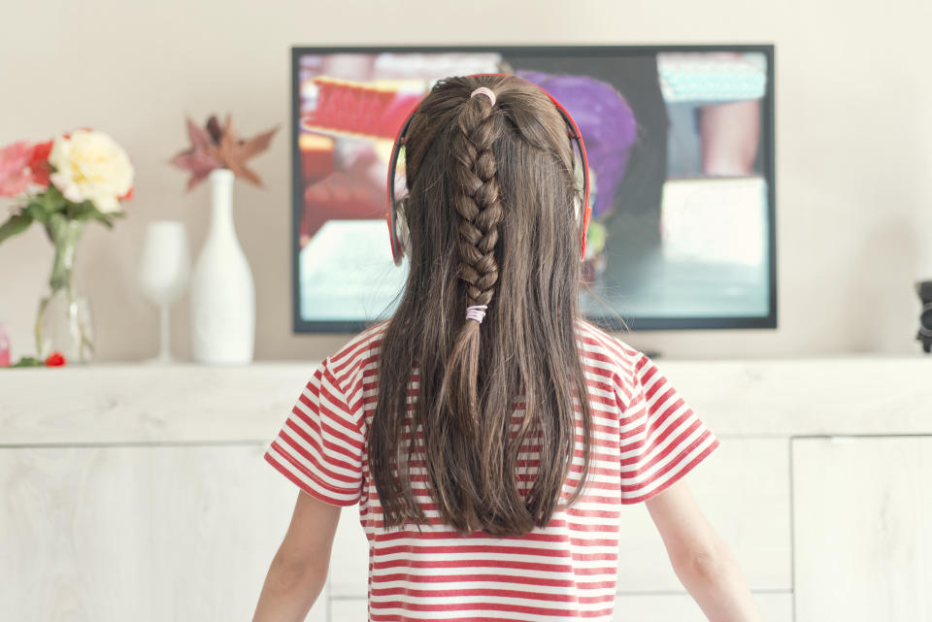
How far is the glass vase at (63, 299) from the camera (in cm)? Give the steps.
Edges: (56, 217), (65, 362)
True size ≈ 32.2 cm
Apparent size = sqrt((65 - 56)^2 + (362 - 217)^2) = 145 px
Focal length ≈ 820 px
Depth = focal length * true size / apparent size = 820 * 32.2 / 145 = 182.1 cm
